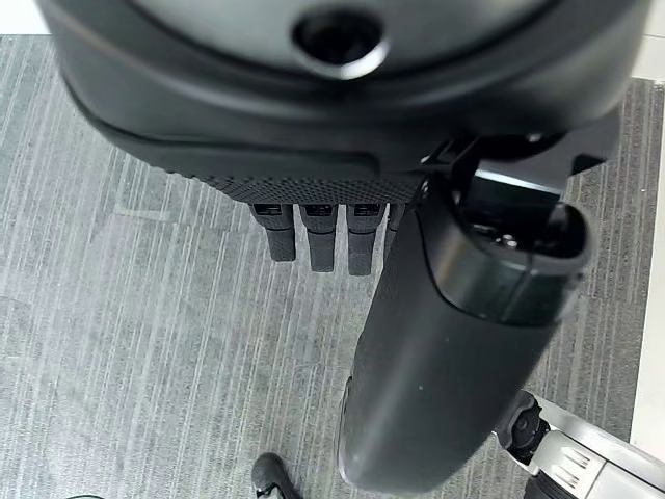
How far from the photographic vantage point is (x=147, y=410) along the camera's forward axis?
620 mm

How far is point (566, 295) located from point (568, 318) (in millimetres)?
640

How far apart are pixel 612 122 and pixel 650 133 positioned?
2.490ft

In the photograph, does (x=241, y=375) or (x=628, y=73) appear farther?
(x=241, y=375)

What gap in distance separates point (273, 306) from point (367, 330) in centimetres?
55.8

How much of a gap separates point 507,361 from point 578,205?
2.212 feet

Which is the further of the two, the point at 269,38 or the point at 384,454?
the point at 384,454

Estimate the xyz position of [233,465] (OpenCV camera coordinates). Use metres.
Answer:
(-0.219, 0.389, 0.601)

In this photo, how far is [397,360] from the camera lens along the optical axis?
0.072 m

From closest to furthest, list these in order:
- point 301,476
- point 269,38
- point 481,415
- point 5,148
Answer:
point 269,38 → point 481,415 → point 301,476 → point 5,148

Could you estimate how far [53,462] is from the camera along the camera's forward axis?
2.037ft

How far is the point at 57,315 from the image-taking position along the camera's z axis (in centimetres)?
64.7

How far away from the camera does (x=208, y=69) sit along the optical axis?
0.148 ft

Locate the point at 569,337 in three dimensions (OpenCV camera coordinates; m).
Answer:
(0.400, 0.136, 0.567)

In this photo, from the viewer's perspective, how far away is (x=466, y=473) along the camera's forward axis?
0.554 m

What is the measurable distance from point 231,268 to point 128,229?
0.241m

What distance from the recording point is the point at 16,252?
26.17 inches

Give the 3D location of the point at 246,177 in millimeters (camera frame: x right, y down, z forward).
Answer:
(-22, -19, 69)

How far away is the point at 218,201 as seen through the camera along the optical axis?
25.65 inches

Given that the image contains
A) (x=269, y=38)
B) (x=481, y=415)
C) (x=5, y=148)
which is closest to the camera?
(x=269, y=38)

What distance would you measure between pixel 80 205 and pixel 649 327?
3.637 ft

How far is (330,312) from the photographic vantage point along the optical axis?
24.01 inches
